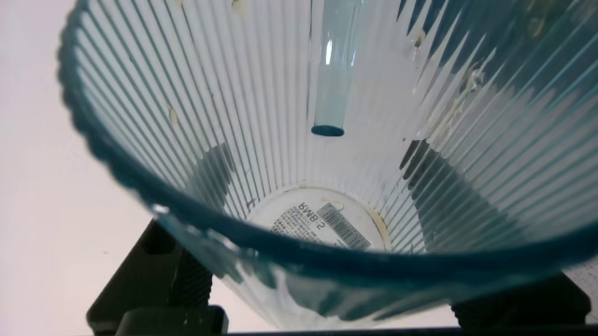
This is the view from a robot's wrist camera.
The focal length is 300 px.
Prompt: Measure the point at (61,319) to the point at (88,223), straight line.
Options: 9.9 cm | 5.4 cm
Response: 9.9 cm

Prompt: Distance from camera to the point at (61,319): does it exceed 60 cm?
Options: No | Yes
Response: No

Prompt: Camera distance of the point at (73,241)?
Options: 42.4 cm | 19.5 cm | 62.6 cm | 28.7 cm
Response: 28.7 cm

